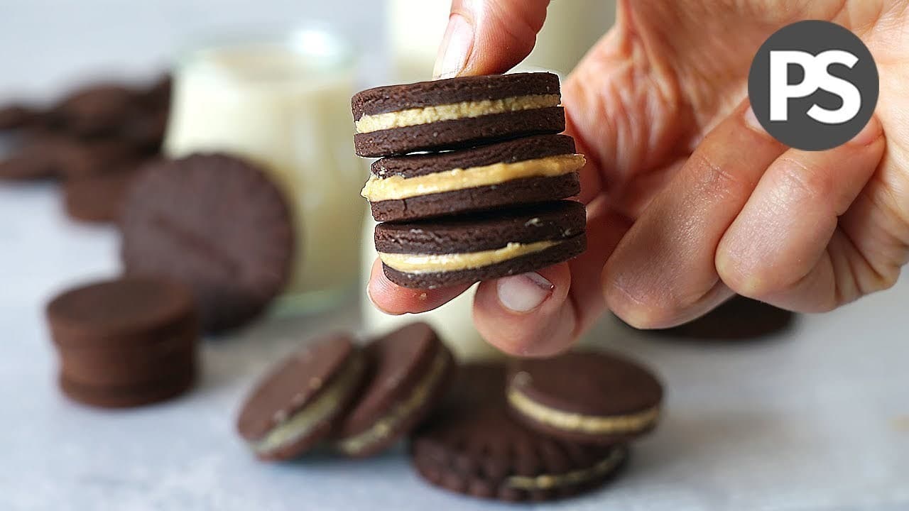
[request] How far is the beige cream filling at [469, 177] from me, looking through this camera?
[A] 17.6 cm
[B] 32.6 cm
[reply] [B] 32.6 cm
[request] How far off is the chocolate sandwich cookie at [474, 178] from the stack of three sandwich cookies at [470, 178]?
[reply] 0.1 cm
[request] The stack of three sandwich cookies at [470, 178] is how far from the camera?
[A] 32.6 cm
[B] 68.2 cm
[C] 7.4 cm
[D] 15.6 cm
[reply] [A] 32.6 cm
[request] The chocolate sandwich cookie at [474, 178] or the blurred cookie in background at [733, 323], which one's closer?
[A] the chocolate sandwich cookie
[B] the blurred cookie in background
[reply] [A] the chocolate sandwich cookie
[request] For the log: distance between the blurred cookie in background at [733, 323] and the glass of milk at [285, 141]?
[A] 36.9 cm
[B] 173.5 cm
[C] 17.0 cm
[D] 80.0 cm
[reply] [C] 17.0 cm
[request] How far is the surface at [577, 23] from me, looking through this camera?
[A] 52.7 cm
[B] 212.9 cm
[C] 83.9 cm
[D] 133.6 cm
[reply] [A] 52.7 cm
